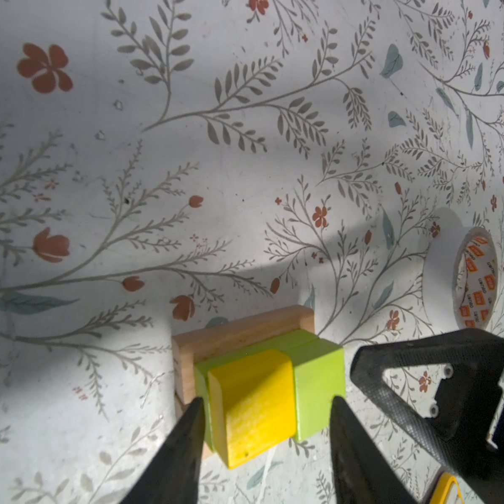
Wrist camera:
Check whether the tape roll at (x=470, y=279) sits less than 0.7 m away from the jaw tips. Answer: Yes.
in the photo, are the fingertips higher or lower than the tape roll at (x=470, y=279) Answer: Lower.
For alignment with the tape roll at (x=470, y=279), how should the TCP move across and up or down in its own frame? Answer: Right by 20.9 cm / down by 6.4 cm.
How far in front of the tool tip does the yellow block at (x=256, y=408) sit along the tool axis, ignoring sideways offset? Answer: 0.8 cm.
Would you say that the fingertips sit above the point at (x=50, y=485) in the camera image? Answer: Yes.
